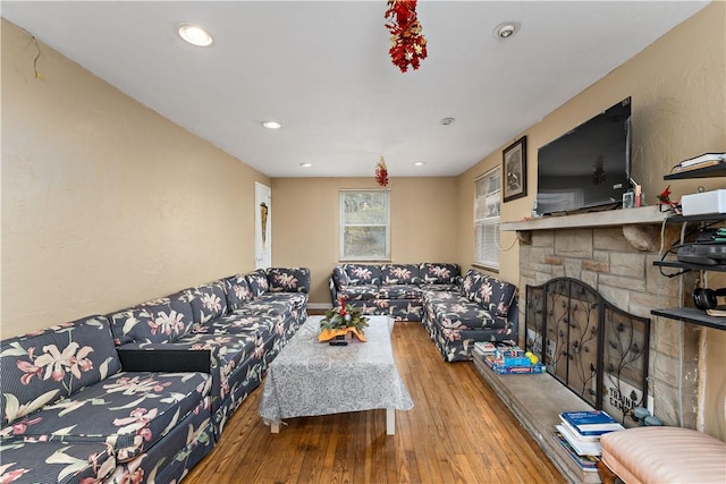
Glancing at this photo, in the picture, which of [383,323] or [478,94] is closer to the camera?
[478,94]

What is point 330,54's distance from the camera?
6.23 ft

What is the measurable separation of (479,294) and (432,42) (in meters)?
3.07

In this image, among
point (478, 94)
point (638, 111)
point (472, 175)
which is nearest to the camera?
point (638, 111)

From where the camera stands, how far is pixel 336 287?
529cm

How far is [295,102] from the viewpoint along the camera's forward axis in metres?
2.57

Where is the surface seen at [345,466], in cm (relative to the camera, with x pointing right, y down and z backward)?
(-10, 134, -187)

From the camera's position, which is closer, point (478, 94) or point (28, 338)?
point (28, 338)

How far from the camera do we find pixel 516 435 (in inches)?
84.6

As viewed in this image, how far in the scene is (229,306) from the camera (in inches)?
142

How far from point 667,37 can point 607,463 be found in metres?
2.23

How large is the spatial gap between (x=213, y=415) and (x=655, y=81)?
3378mm

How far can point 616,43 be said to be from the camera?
71.1 inches

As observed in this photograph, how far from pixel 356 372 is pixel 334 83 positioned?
2018 mm

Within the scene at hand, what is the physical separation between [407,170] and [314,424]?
4.01 meters

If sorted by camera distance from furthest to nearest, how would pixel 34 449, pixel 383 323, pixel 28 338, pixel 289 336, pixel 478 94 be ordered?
pixel 289 336 > pixel 383 323 > pixel 478 94 > pixel 28 338 > pixel 34 449

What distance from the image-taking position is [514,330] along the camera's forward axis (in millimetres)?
3354

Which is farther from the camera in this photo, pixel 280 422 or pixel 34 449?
pixel 280 422

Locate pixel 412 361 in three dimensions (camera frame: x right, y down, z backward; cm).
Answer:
(54, 130, -343)

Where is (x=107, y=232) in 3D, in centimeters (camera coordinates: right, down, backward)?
(-185, -7, -228)

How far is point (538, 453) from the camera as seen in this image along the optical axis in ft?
6.47

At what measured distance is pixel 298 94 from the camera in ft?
7.97

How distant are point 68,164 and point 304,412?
219cm
